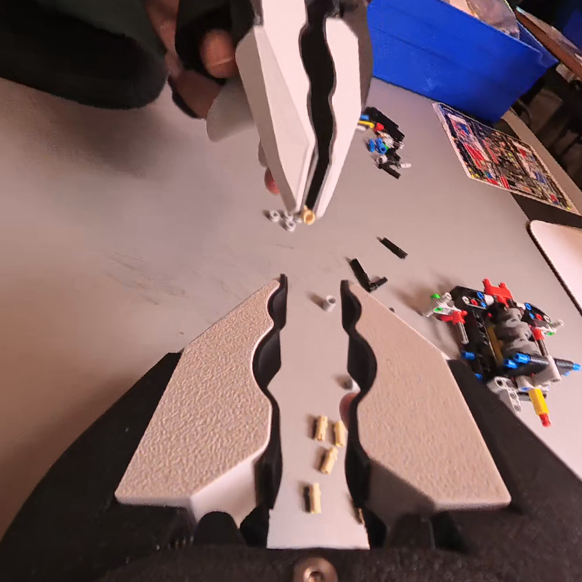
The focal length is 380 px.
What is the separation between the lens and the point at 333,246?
283 mm

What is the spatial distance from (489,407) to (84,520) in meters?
0.078

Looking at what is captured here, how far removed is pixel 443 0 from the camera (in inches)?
17.53

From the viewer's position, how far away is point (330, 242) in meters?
0.283

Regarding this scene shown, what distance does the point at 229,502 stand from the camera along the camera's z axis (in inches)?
2.60

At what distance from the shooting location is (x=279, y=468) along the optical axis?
0.522 feet

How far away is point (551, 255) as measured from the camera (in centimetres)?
39.0

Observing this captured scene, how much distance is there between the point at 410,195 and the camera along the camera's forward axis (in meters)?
0.366

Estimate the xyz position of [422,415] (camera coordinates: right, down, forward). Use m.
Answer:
(0.028, 0.026, 0.075)

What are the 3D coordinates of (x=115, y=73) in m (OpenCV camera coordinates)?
(-0.121, -0.151, 0.287)

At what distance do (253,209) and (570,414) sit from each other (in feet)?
0.909

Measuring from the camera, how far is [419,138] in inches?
17.89

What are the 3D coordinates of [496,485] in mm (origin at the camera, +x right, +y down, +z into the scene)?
(36, 34, 60)

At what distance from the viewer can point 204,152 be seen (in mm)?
296
